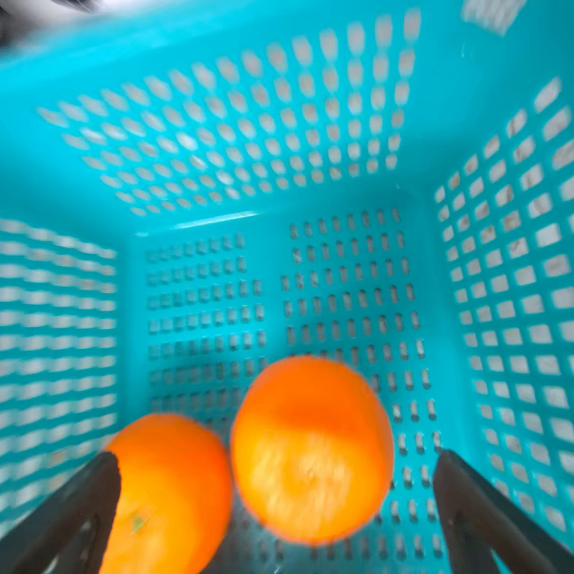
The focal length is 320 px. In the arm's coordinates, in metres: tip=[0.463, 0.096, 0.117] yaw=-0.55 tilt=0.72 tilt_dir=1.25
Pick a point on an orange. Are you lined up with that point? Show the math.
Orange: pixel (310, 443)
Spot straight below the gripper: (295, 444)
Gap right in the image: about 0.006 m
Gap up in the image: about 0.000 m
Image right, in the arm's axes = (cos(yaw), sin(yaw)) = (cos(-0.55), sin(-0.55)) = (0.853, -0.523)
Image up, in the arm's axes = (-sin(yaw), cos(yaw)) = (0.523, 0.853)
Move = gap right * image right + gap up * image up = 0.006 * (0.853, -0.523) + 0.000 * (0.523, 0.853) = (0.005, -0.003) m
Goal = tip + move = (0.463, 0.096) + (0.005, -0.003) = (0.468, 0.093) m
Length of the move = sqrt(0.005^2 + (-0.003)^2) = 0.006 m
Lined up (within 0.02 m)? 0.006 < 0.02, so yes
